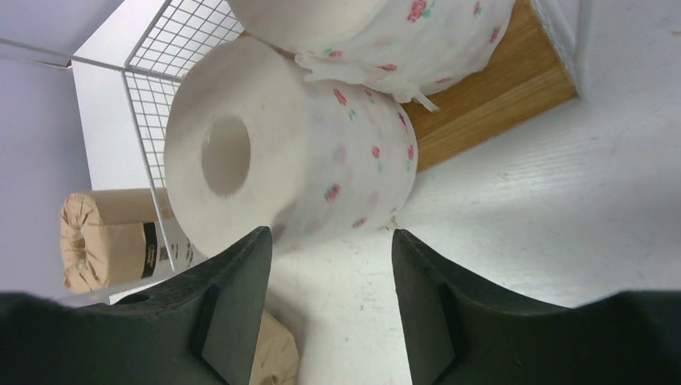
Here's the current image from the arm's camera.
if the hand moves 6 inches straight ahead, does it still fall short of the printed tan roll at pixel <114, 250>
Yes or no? no
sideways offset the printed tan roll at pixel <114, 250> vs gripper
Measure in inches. left: 7.4
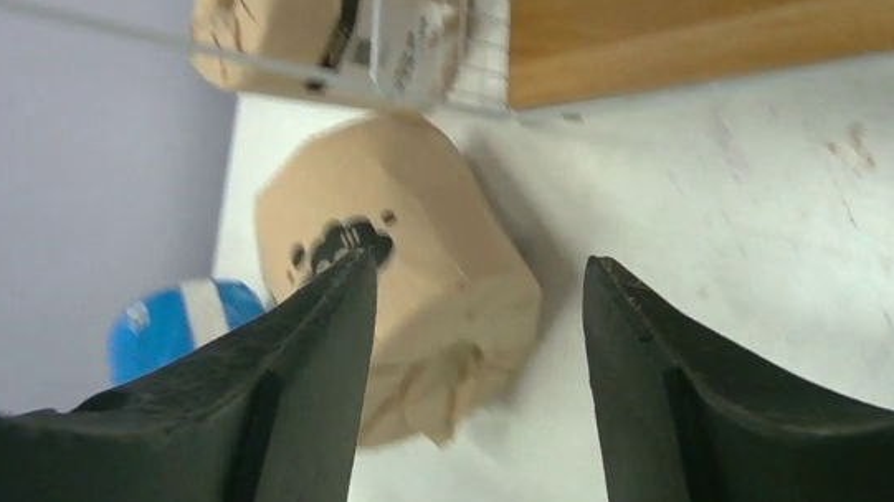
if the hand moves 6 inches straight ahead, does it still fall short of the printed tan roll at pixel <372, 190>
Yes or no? no
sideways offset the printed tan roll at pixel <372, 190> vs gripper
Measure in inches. left: 1.8
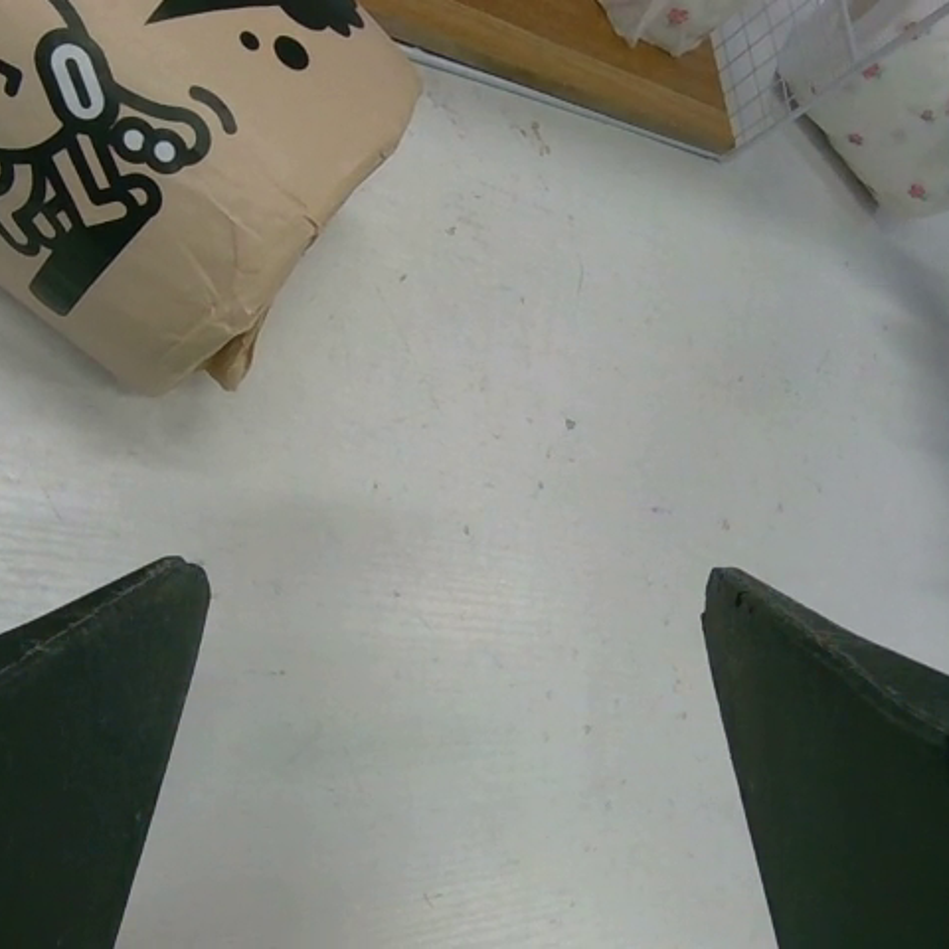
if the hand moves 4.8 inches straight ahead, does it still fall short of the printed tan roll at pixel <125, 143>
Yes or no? no
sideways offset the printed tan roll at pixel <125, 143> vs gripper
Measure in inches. left: 2.5
